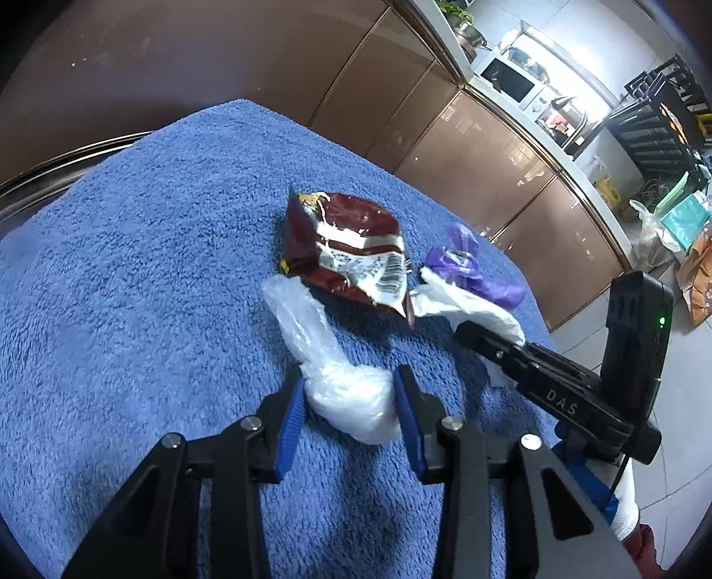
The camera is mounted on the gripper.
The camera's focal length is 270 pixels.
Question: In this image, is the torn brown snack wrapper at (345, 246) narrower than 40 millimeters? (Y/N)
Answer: N

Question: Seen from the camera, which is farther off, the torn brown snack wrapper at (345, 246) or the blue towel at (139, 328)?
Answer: the torn brown snack wrapper

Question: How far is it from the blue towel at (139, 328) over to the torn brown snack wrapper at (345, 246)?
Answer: about 124 millimeters

